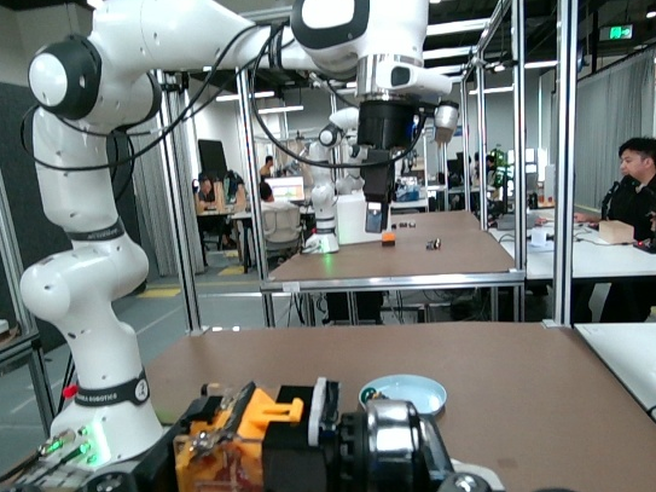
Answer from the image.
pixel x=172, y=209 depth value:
153.9 cm.
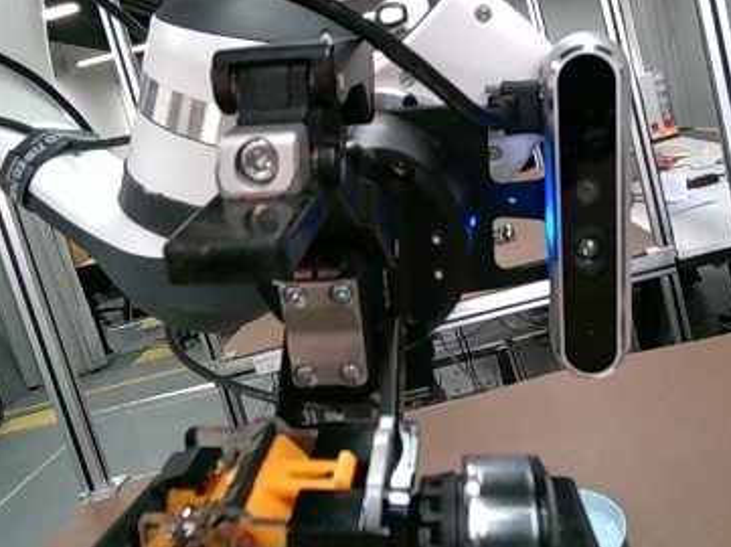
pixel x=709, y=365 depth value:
116.7 cm.
